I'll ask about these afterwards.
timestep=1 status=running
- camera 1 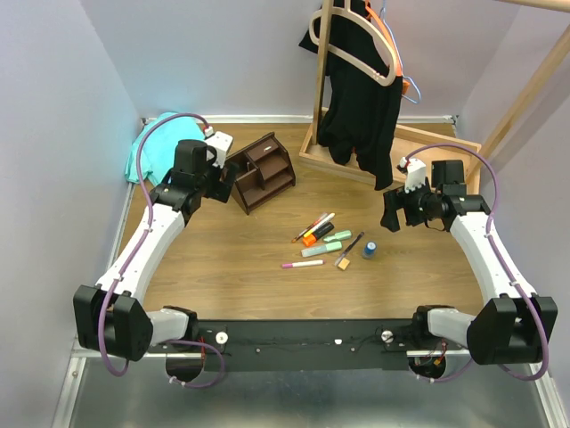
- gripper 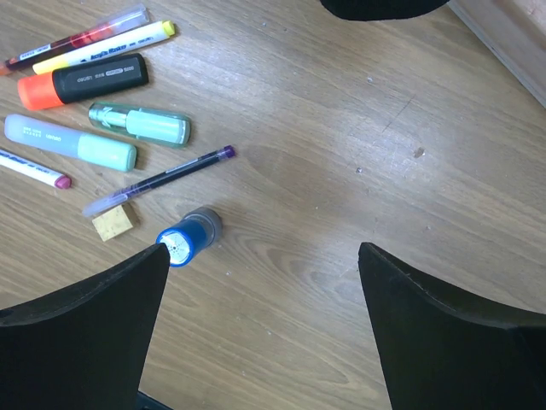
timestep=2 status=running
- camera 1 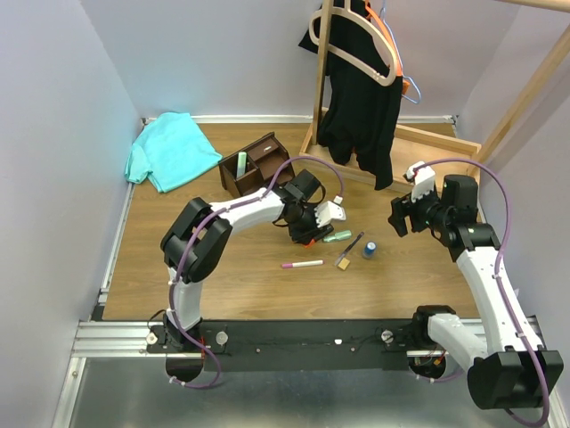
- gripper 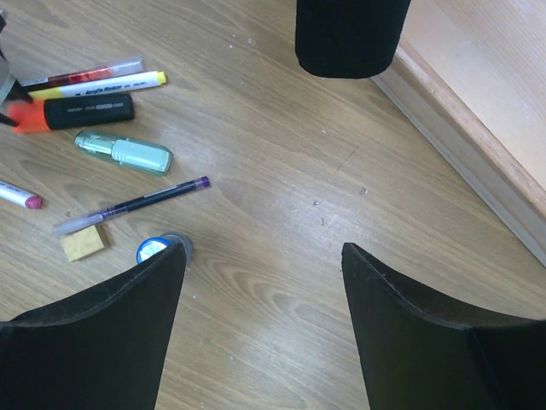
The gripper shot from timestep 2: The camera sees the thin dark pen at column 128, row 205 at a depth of 0.298 metres.
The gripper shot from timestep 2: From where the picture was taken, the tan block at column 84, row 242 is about 0.289 metres away.
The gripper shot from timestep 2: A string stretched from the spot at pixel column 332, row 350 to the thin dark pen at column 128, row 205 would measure 0.228 metres.
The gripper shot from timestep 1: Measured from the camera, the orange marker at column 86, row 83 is 0.264 metres away.
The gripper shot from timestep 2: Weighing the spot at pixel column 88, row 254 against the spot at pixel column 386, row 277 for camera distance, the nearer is the spot at pixel column 386, row 277.
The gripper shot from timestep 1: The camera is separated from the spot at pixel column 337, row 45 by 0.249 metres.
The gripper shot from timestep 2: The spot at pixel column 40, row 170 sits 0.302 metres from the camera.
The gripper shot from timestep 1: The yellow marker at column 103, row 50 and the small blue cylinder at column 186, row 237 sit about 0.168 metres from each other.
